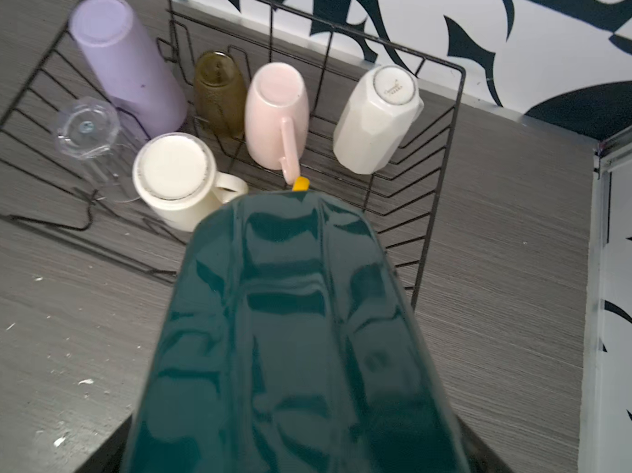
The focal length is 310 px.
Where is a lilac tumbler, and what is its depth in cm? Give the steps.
Pixel: (120, 50)
Endpoints: (101, 83), (157, 49)
Size in pixels = √((157 - 101)² + (83 - 49)²) = 66 px
Physical size ≈ 6.8 cm
Depth = focal length · physical size / size in pixels = 310 · 6.8 / 66 = 31.9 cm
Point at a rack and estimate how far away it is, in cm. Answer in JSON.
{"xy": [19, 182], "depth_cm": 41.6}
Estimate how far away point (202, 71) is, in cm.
35.2
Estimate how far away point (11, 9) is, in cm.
48.5
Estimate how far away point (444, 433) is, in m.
0.066
